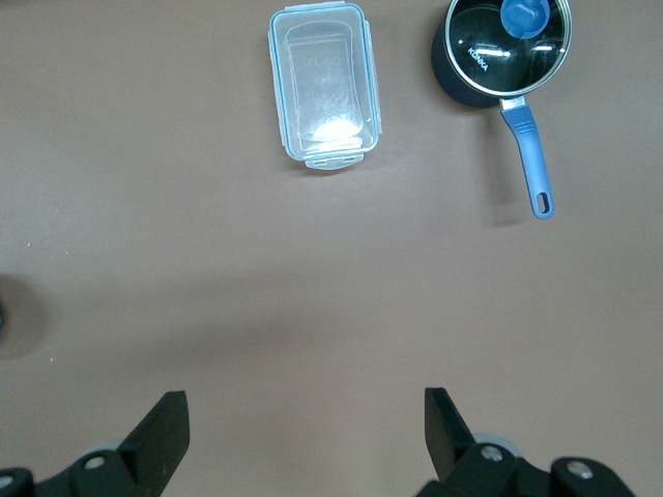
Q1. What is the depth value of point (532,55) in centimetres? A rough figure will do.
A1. 55 centimetres

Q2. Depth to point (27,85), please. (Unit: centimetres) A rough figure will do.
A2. 60 centimetres

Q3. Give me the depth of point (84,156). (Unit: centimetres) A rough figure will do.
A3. 61 centimetres

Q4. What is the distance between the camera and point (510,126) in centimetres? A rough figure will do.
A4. 56 centimetres

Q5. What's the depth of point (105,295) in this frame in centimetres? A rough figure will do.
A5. 63 centimetres

